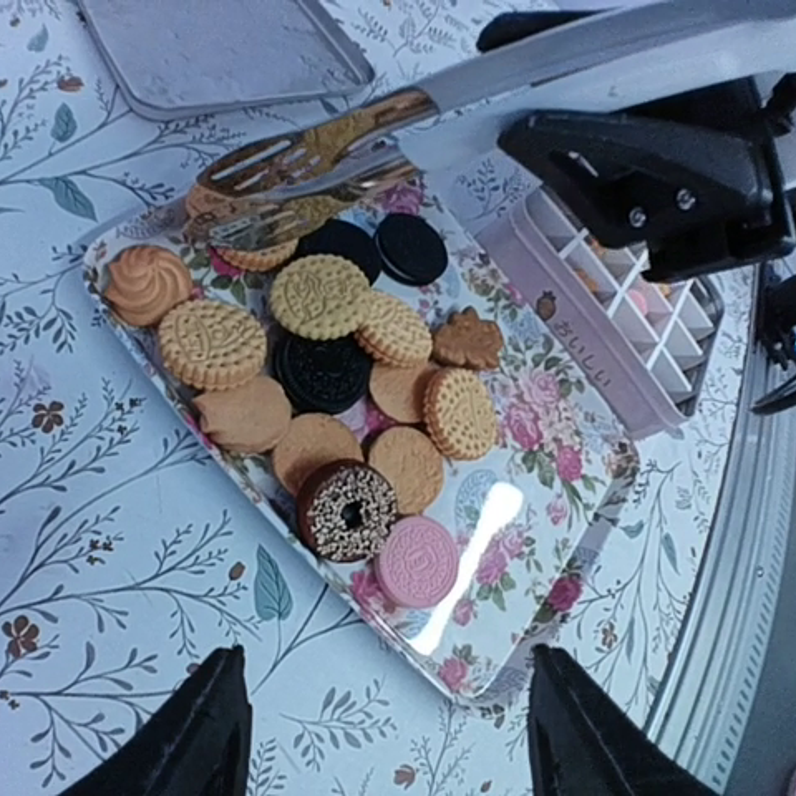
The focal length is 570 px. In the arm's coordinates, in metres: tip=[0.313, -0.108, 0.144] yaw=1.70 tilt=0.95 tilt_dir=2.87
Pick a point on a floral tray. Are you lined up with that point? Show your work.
Floral tray: pixel (526, 516)
Where the gripper would land, going straight down: (223, 636)
Gap right in the picture ≈ 0.162 m
Gap up in the picture ≈ 0.066 m
Picture right, in the arm's axes = (cos(yaw), sin(yaw)) = (cos(1.70), sin(1.70)) = (-0.129, 0.992)
Picture up, in the arm's axes = (-sin(yaw), cos(yaw)) = (-0.992, -0.129)
Move = gap right × picture right + gap up × picture up = 0.162 × (-0.129, 0.992) + 0.066 × (-0.992, -0.129) = (-0.086, 0.152) m
Target = tip + move = (0.313, -0.108) + (-0.086, 0.152) = (0.227, 0.044) m
Distance to move = √((-0.086)² + 0.152²) = 0.175 m
Lined up (within 0.02 m)? 0.175 ≥ 0.02, so no
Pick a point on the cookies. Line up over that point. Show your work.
Cookies: pixel (319, 355)
Where the gripper would land, going straight down: (223, 636)
Gap right in the picture ≈ 0.031 m
Gap up in the picture ≈ 0.127 m
Picture right, in the arm's axes = (cos(yaw), sin(yaw)) = (cos(1.70), sin(1.70)) = (-0.129, 0.992)
Picture up, in the arm's axes = (-sin(yaw), cos(yaw)) = (-0.992, -0.129)
Move = gap right × picture right + gap up × picture up = 0.031 × (-0.129, 0.992) + 0.127 × (-0.992, -0.129) = (-0.130, 0.014) m
Target = tip + move = (0.313, -0.108) + (-0.130, 0.014) = (0.183, -0.094) m
Distance to move = √((-0.130)² + 0.014²) = 0.131 m
Lined up to begin with (within 0.02 m)? 0.131 ≥ 0.02, so no
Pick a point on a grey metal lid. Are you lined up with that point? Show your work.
Grey metal lid: pixel (219, 50)
Where the gripper would land, going straight down: (223, 636)
Gap right in the picture ≈ -0.053 m
Gap up in the picture ≈ 0.347 m
Picture right, in the arm's axes = (cos(yaw), sin(yaw)) = (cos(1.70), sin(1.70)) = (-0.129, 0.992)
Picture up, in the arm's axes = (-sin(yaw), cos(yaw)) = (-0.992, -0.129)
Move = gap right × picture right + gap up × picture up = -0.053 × (-0.129, 0.992) + 0.347 × (-0.992, -0.129) = (-0.337, -0.097) m
Target = tip + move = (0.313, -0.108) + (-0.337, -0.097) = (-0.024, -0.205) m
Distance to move = √((-0.337)² + (-0.097)²) = 0.351 m
Lined up (within 0.02 m)? 0.351 ≥ 0.02, so no
